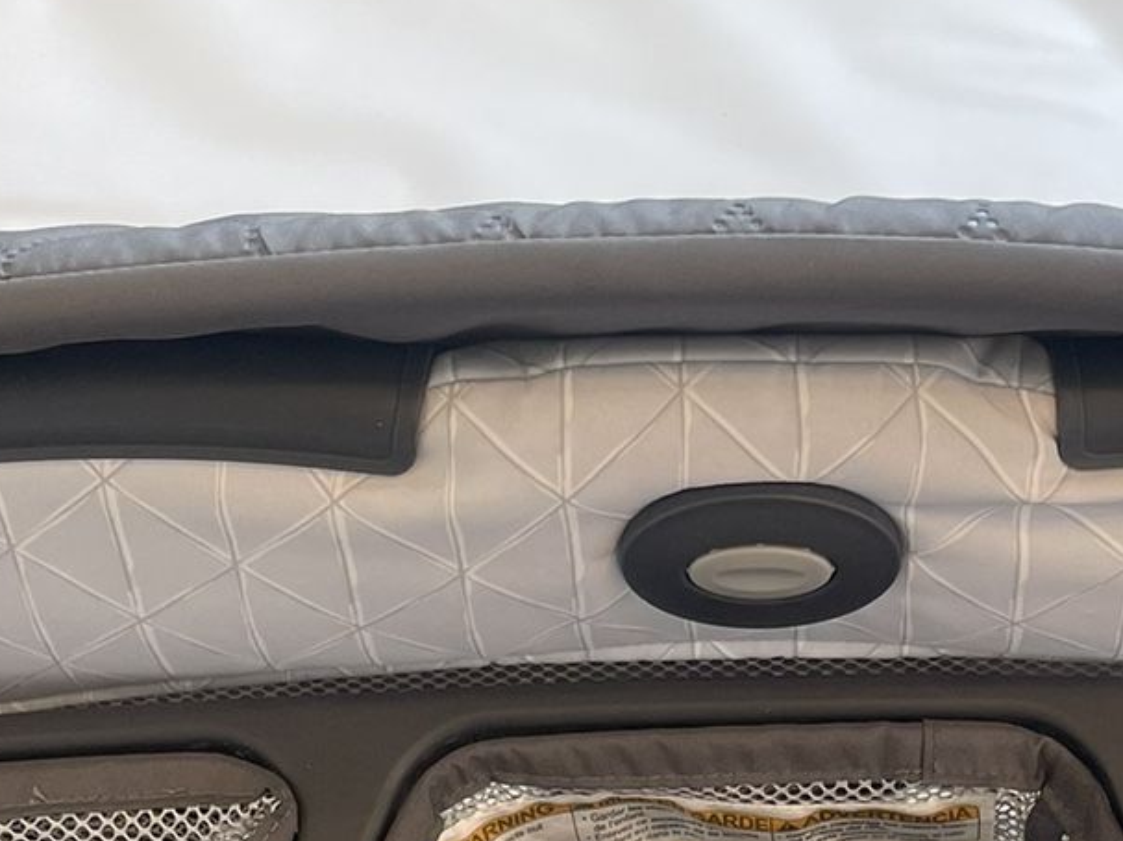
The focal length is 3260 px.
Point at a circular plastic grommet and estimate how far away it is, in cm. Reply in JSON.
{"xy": [759, 553], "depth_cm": 87.2}
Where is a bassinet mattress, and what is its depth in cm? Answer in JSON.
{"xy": [753, 17], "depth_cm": 113.3}
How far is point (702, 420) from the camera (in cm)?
85.4
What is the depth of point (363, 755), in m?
0.891
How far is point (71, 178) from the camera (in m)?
1.065
